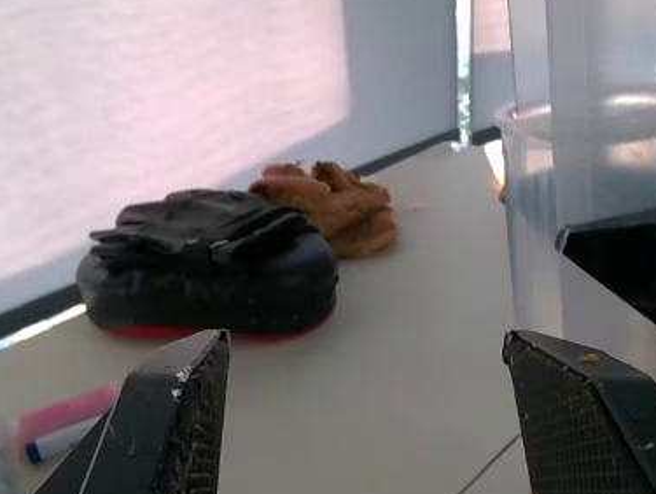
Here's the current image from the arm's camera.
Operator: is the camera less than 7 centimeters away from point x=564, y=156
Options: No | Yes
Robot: No
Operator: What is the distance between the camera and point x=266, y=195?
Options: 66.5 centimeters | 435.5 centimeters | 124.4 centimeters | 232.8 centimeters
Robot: 66.5 centimeters
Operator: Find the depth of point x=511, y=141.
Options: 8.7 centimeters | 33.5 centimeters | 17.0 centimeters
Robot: 17.0 centimeters
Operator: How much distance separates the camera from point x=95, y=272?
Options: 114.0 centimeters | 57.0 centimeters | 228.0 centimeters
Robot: 57.0 centimeters
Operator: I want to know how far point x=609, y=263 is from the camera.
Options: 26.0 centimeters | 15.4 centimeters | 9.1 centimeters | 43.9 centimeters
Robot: 15.4 centimeters
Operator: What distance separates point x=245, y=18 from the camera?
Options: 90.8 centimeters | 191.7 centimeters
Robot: 90.8 centimeters
